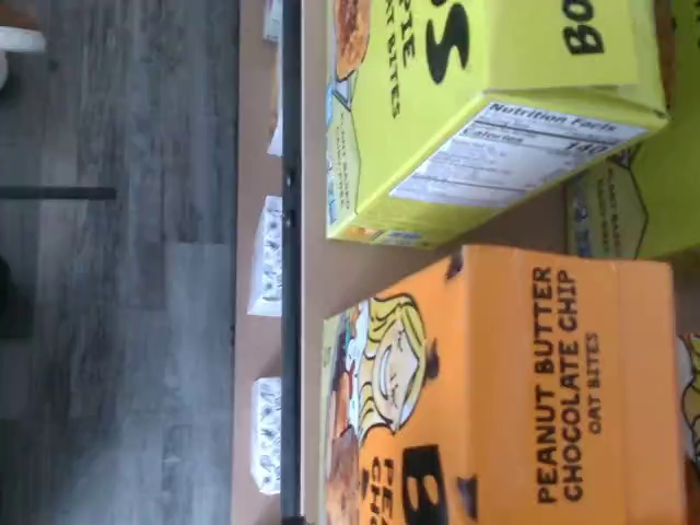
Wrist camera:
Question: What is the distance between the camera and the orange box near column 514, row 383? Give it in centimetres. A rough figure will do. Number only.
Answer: 13

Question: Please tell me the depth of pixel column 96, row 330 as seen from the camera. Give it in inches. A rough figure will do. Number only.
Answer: 37

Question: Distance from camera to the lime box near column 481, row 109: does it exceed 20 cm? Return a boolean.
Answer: false

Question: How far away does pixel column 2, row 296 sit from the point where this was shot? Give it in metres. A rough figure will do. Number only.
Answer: 0.88

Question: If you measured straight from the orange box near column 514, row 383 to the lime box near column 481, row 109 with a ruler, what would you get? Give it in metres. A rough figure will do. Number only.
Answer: 0.06

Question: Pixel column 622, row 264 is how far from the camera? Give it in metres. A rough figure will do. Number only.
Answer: 0.14

